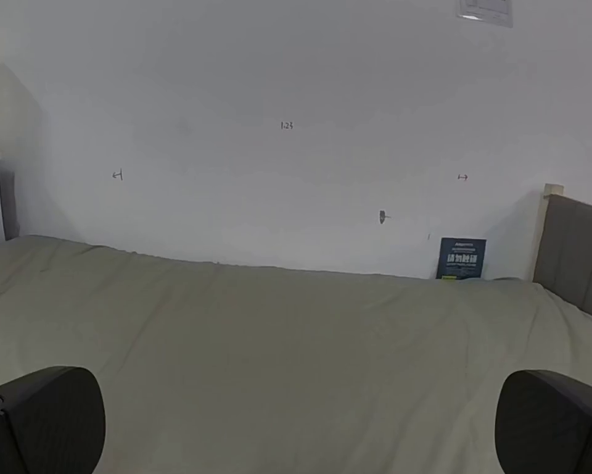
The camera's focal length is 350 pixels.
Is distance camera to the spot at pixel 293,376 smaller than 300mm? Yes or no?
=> No.
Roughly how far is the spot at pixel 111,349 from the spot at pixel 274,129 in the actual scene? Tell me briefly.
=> Roughly 817mm in a straight line.
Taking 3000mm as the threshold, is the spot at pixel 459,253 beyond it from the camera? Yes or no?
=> No.
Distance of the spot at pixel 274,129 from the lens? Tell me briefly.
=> 1111mm from the camera.
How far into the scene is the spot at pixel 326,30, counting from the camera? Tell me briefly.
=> Roughly 1009mm.
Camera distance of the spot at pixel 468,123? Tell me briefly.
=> I'd estimate 1045mm.
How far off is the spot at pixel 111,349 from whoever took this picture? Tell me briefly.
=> 618mm from the camera.
